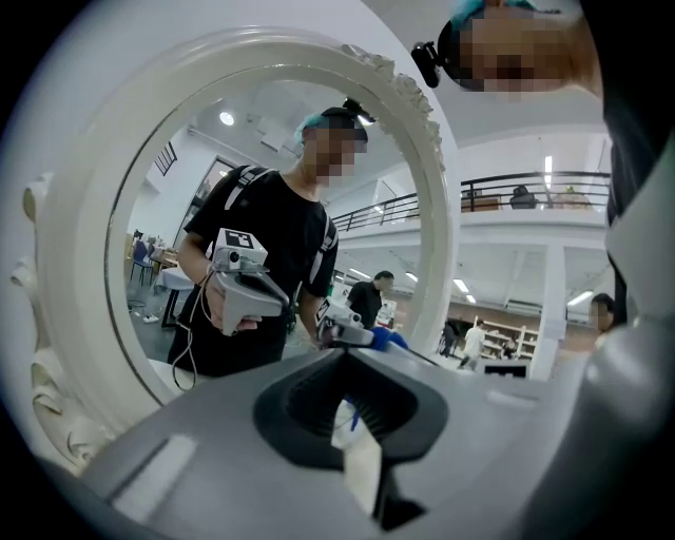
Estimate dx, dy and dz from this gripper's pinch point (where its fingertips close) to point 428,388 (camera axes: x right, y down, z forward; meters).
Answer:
(0.029, -0.003, -0.057)

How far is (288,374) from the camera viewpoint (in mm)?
64

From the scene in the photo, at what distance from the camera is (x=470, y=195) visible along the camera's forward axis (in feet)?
7.11

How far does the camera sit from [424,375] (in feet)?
0.21

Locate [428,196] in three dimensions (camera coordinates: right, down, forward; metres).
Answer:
(0.212, -0.176, 0.333)

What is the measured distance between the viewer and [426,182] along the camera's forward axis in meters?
0.32

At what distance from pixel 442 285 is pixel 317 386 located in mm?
388

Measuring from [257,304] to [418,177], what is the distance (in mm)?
409

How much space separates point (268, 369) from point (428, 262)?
1.328ft

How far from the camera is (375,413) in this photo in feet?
0.23

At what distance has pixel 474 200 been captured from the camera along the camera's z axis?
6.925 ft

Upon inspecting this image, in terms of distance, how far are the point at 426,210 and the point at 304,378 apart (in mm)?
417

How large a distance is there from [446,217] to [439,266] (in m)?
0.12

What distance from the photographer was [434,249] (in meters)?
0.36

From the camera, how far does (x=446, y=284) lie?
35.6cm

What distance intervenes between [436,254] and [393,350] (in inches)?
10.75

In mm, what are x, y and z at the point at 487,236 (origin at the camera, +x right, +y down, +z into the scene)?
(2126, -480, 1785)

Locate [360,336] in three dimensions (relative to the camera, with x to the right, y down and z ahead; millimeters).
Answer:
(29, 97, 218)

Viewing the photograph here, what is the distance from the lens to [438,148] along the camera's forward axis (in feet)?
0.86
